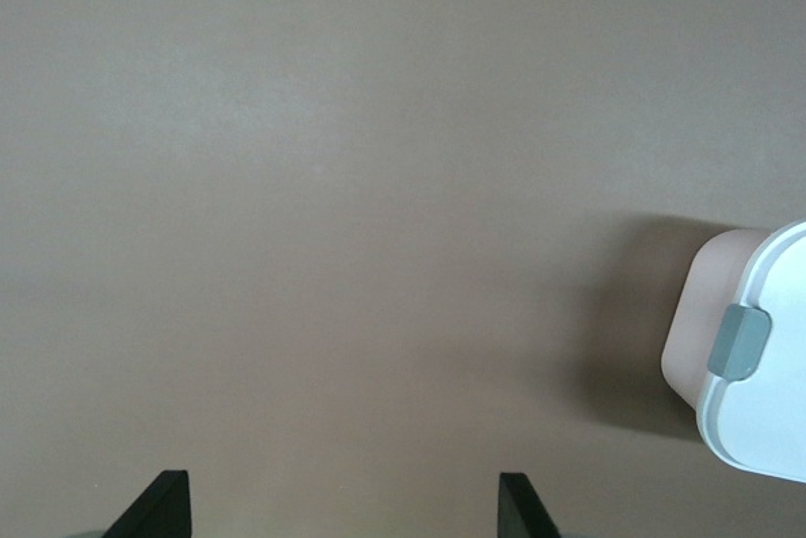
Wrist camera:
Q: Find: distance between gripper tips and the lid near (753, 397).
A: Around 41.3 centimetres
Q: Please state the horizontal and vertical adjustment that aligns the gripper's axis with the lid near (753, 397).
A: 31.8 centimetres to the right, then 3.8 centimetres down
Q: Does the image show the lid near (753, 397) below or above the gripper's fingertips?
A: Above
